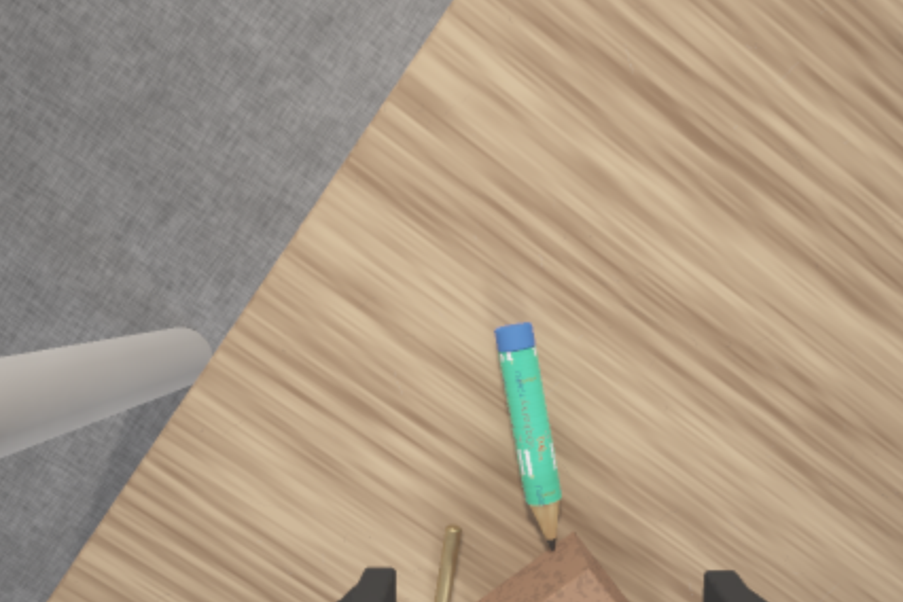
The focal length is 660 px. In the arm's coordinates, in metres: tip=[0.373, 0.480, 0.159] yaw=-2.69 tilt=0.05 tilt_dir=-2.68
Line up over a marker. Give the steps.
Marker: pixel (530, 425)
Going straight down, the gripper lands at: (506, 419)
Offset right in the picture ≈ 0.010 m
Offset up in the picture ≈ 0.001 m
Picture right, in the arm's axes = (cos(yaw), sin(yaw)) = (cos(-2.69), sin(-2.69)) = (-0.900, -0.436)
Picture up, in the arm's axes = (-sin(yaw), cos(yaw)) = (0.436, -0.900)
Move = offset right × picture right + offset up × picture up = 0.010 × (-0.900, -0.436) + 0.001 × (0.436, -0.900) = (-0.009, -0.005) m
Goal = tip + move = (0.373, 0.480) + (-0.009, -0.005) = (0.364, 0.475) m
Distance to move = √((-0.009)² + (-0.005)²) = 0.010 m
Lined up before moving (within 0.02 m)? 0.010 < 0.02, so yes
